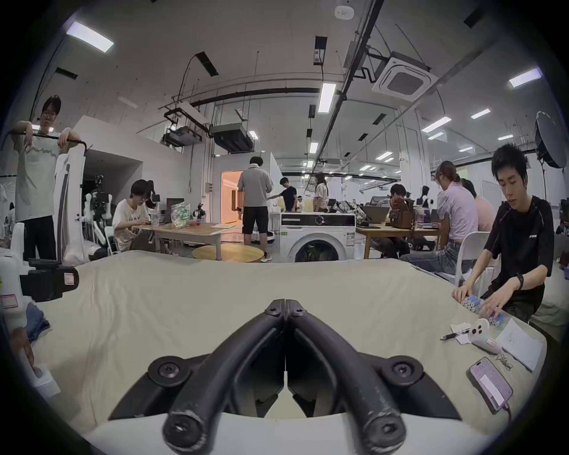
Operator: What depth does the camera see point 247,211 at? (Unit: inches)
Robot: Approx. 103.1 in
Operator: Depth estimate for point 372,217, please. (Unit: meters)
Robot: Approx. 1.515 m
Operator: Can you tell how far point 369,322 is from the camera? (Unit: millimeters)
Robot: Approx. 375 mm
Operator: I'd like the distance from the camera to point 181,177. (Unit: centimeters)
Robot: Approx. 513.2 cm
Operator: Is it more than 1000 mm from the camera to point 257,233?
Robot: Yes
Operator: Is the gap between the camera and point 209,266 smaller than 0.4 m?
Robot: No
